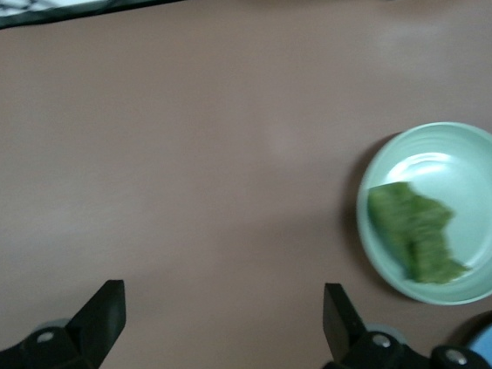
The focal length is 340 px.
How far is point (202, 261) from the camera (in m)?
0.36
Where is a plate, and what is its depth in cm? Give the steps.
Pixel: (454, 163)
Endpoints: (439, 123), (439, 304)
Span in pixels = 304 - 123 = 181 px
True span ~ 19.7 cm
Depth = focal length * true span / span in pixels = 340 * 19.7 / 181 = 37.0 cm
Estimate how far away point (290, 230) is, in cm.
36.9
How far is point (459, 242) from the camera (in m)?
0.39
